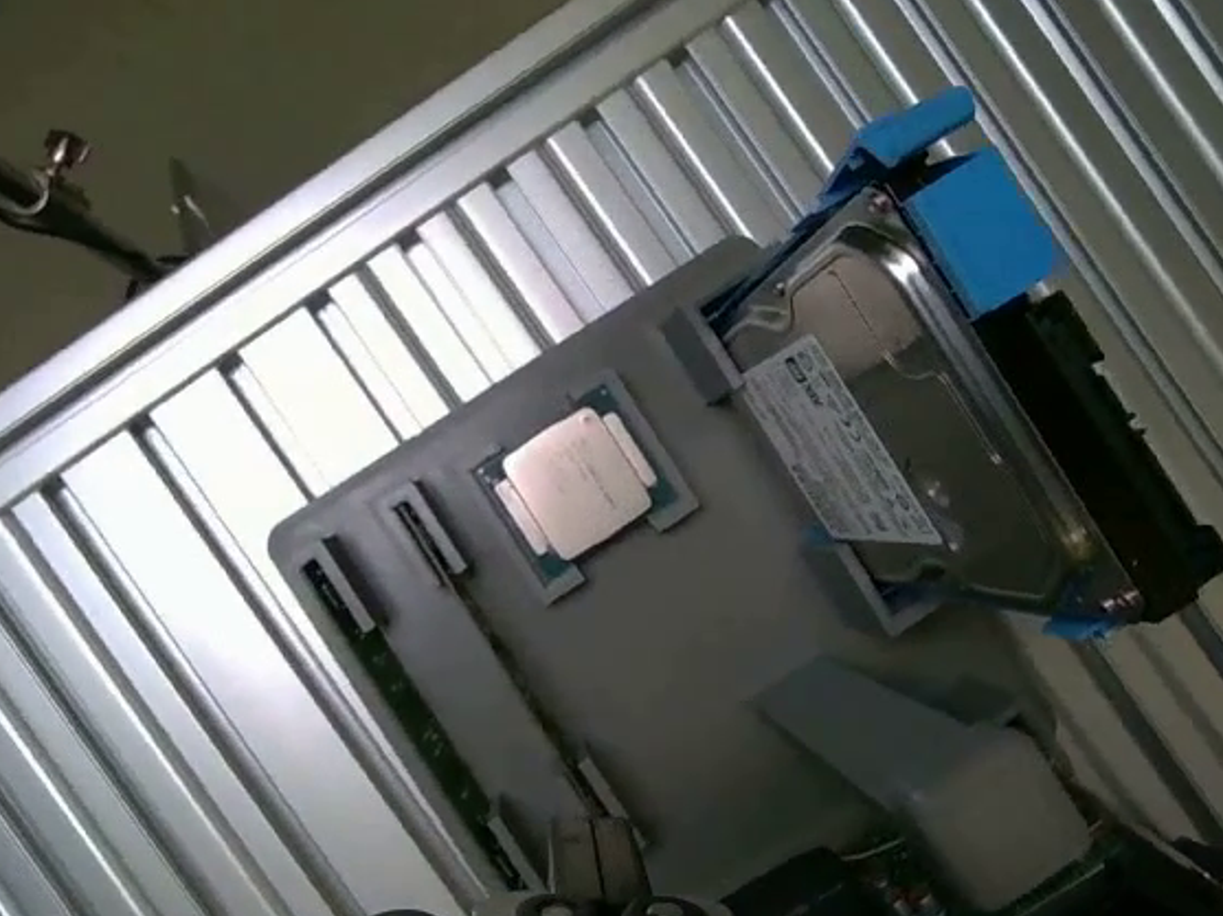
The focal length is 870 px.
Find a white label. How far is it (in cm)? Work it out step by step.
Pixel: (824, 440)
Edges: (771, 356), (889, 541)
Span in pixels = √((889 - 771)² + (541 - 356)²) = 219 px
Actual span ≈ 6.2 cm
Depth = focal length · actual span / span in pixels = 870 · 6.2 / 219 = 24.6 cm
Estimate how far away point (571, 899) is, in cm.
11.2
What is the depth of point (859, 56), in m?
0.32
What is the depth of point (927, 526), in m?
0.21
